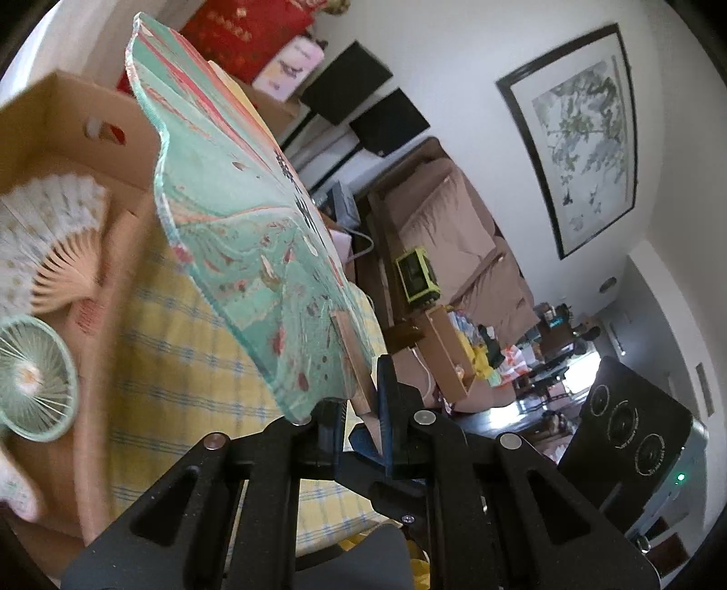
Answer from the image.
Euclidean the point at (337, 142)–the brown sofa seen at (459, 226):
58.5 centimetres
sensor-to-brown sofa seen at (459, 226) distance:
106.5 centimetres
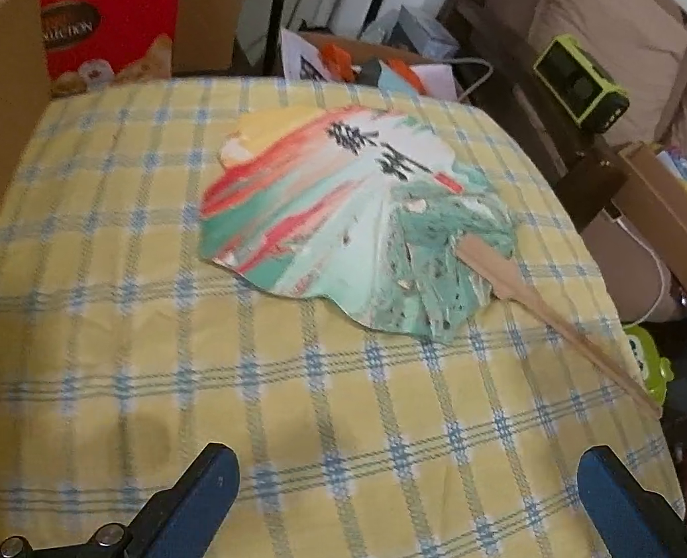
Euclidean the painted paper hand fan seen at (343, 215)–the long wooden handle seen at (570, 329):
15.6 centimetres
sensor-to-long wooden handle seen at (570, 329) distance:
22.8 centimetres
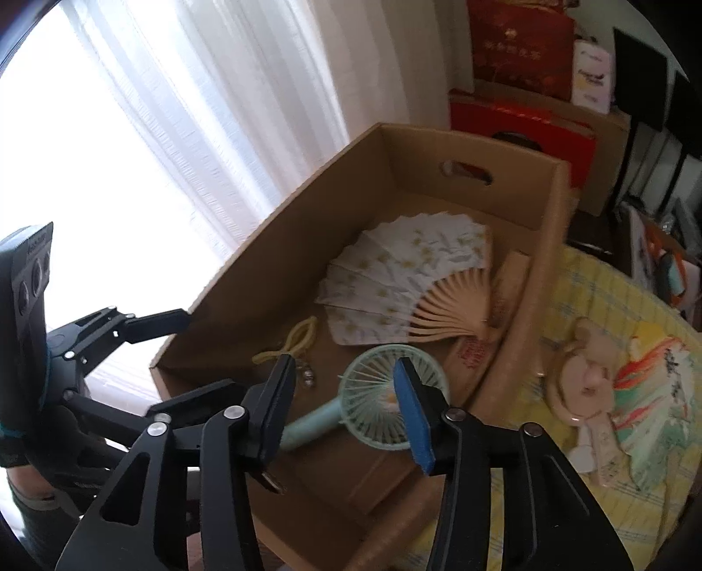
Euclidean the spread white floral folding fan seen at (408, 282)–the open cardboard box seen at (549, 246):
14.8 centimetres
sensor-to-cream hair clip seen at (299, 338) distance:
28.8 centimetres
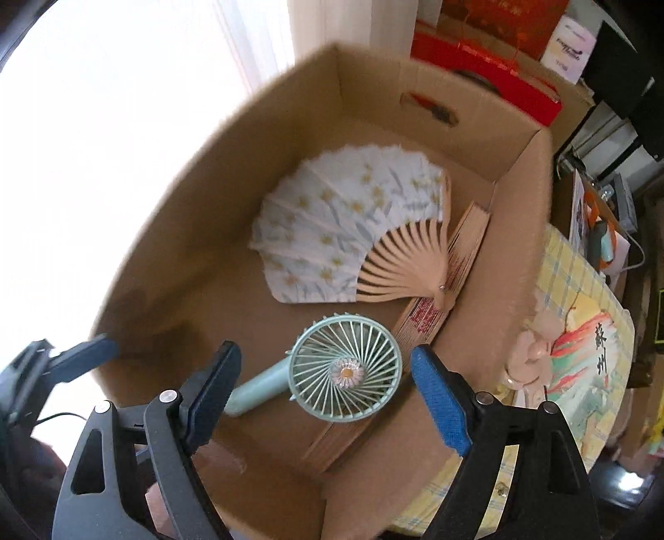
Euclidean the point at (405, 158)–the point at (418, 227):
9.1 centimetres
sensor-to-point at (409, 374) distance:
19.4 centimetres
